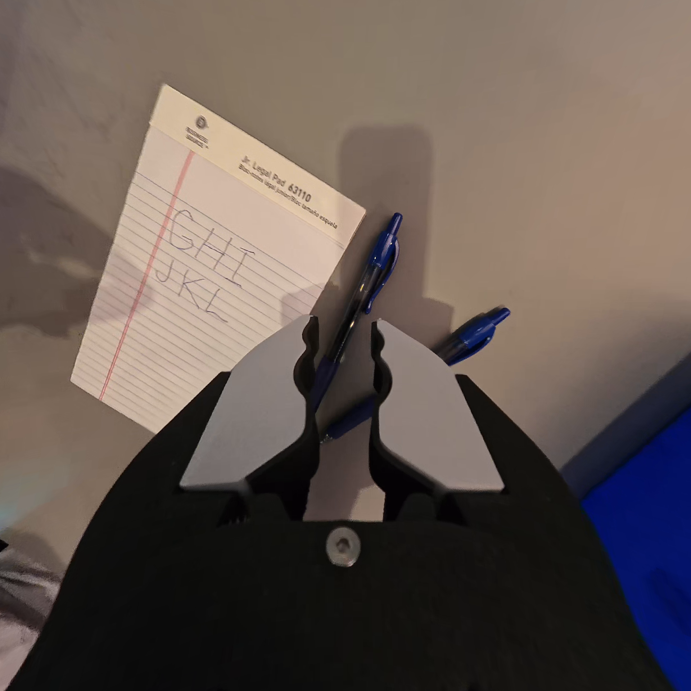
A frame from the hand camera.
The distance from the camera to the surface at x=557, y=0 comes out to 12.7 cm.
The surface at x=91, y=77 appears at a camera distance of 16.1 cm.
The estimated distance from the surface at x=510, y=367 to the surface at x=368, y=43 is 18.3 cm.
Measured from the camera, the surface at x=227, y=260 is 17.5 cm away.
